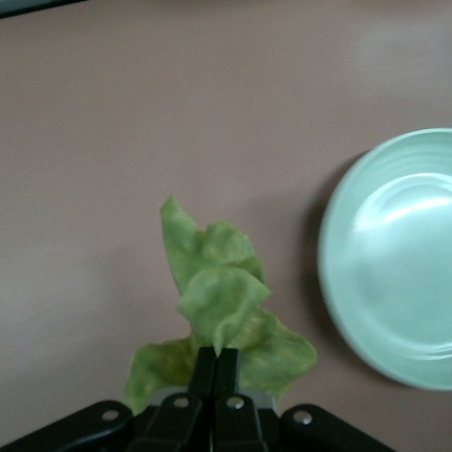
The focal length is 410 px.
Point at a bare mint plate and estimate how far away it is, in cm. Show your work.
Position in the image: (444, 257)
Opposite edges: (444, 129), (444, 389)
Span in the image = 389 - 129 = 260 px
True span ~ 19.5 cm
Depth = focal length * true span / span in the image = 410 * 19.5 / 260 = 30.8 cm
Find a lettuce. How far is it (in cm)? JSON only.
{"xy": [218, 294], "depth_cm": 15.6}
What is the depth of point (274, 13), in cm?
33.1
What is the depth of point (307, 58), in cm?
33.1
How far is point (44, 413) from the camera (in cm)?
29.4
